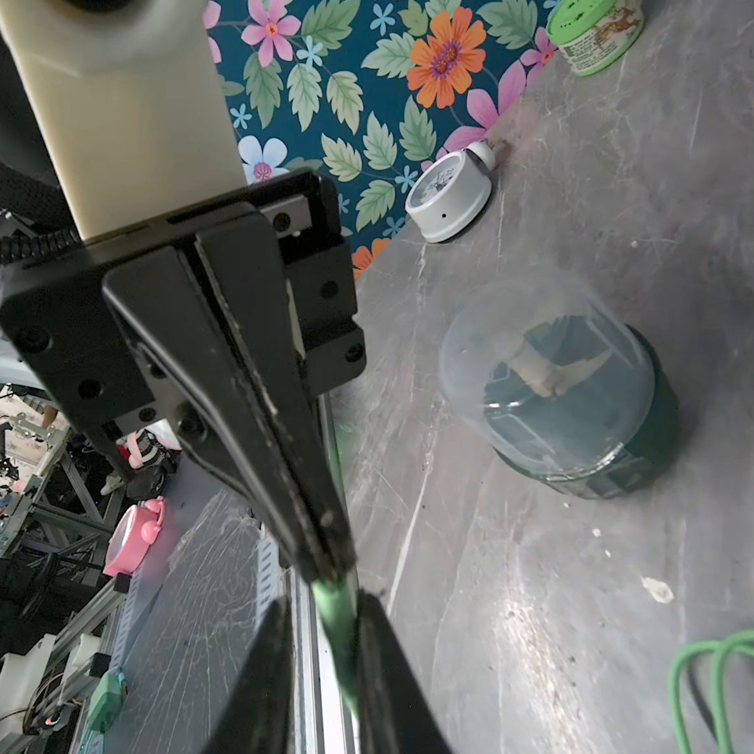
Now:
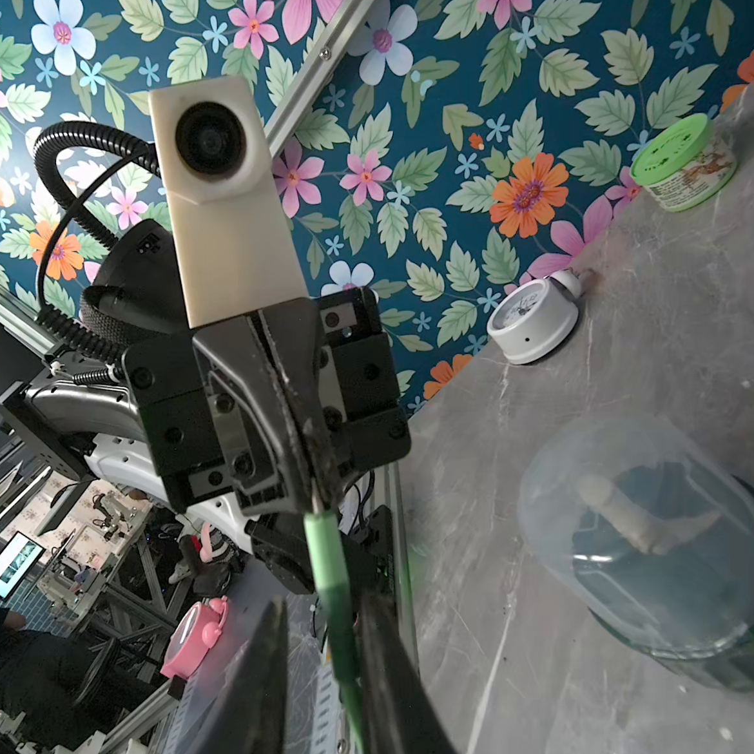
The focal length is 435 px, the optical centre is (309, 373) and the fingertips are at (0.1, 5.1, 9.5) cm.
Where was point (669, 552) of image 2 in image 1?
[567, 392]
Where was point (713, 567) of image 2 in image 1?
[603, 399]
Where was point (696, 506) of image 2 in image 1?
[593, 348]
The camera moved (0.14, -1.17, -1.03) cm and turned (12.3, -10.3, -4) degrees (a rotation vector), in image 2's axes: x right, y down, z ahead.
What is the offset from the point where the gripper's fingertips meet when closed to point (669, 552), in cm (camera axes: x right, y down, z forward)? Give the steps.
Match in image 1: (567, 392)
Lens distortion: small, but non-square pixels can throw off triangulation
Estimated depth ≈ 17.1 cm
Right of the camera ≈ 14.1 cm
Down from the camera ≈ 6.6 cm
From the fingertips = (right, down, depth) - fingertips = (14.1, 6.6, 17.1) - (0.1, 5.1, 9.5) = (14.0, 1.5, 7.6) cm
Is that point where the fingertips would close? no
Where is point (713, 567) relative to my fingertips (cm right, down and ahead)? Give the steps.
Match in image 1: (603, 399)
Lens distortion: small, but non-square pixels can throw off triangulation
Estimated depth ≈ 17.0 cm
Right of the camera ≈ 15.8 cm
Down from the camera ≈ 7.1 cm
From the fingertips = (right, down, depth) - fingertips = (15.8, 7.1, 17.0) - (0.1, 5.1, 9.5) = (15.7, 2.0, 7.5) cm
Is that point where the fingertips would close? no
